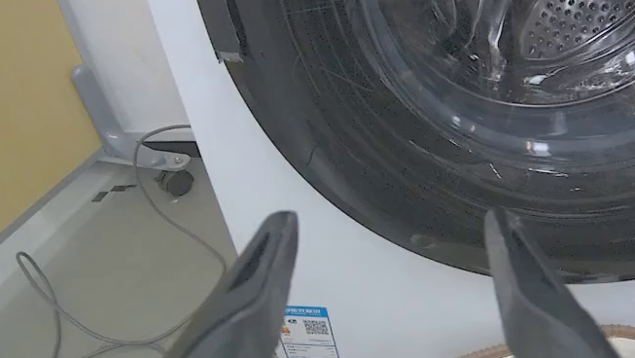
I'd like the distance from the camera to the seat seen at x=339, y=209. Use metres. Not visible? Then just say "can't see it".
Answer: can't see it
Report the point-to-point distance between point x=116, y=74 and point x=361, y=234. Use metres.
Answer: Approx. 0.798 m.
